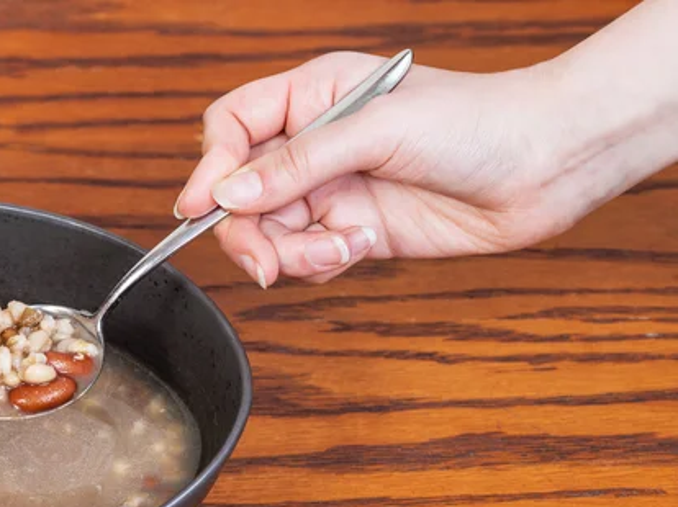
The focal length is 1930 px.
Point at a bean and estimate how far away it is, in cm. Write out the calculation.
Pixel: (43, 394)
Edge pixels: (10, 401), (76, 388)
Apparent span = sqrt((76 - 10)^2 + (401 - 388)^2) = 67 px
Physical span: about 2.1 cm
Distance = focal length * physical span / apparent span = 1930 * 2.1 / 67 = 60.5 cm
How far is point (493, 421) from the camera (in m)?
0.65
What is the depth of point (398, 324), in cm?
69.3
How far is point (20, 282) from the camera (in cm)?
65.4
